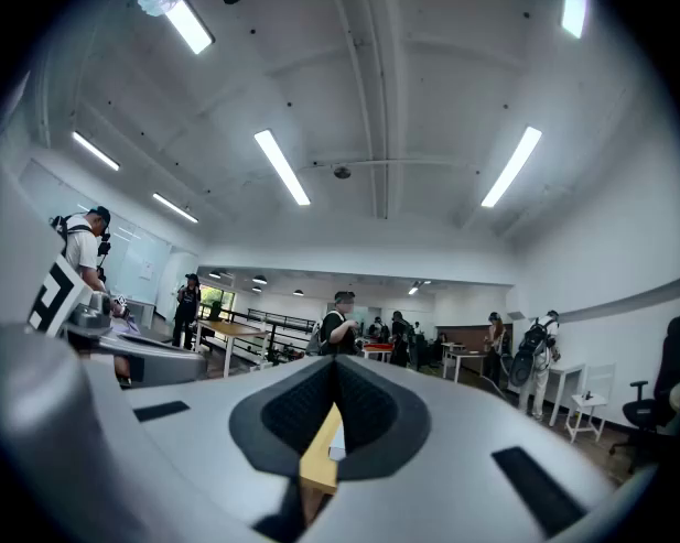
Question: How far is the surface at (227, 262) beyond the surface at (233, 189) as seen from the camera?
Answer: 0.71 metres.

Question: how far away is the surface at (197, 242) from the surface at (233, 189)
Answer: 2.51 metres.

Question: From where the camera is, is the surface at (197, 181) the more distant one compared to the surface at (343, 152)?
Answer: Yep.

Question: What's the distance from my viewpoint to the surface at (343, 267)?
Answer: 3.32 metres.

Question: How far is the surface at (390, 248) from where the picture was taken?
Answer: 3.25 metres.

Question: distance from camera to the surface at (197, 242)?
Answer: 4.40 metres.

